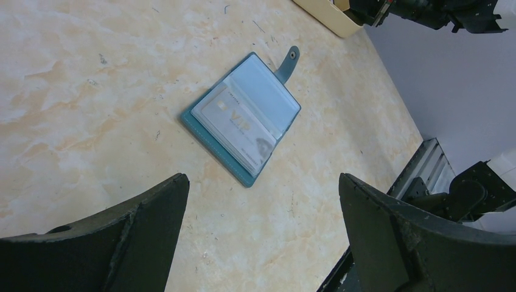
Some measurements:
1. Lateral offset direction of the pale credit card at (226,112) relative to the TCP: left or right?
Left, that's it.
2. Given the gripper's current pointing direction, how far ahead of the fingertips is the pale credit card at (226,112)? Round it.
Looks like 13 centimetres.
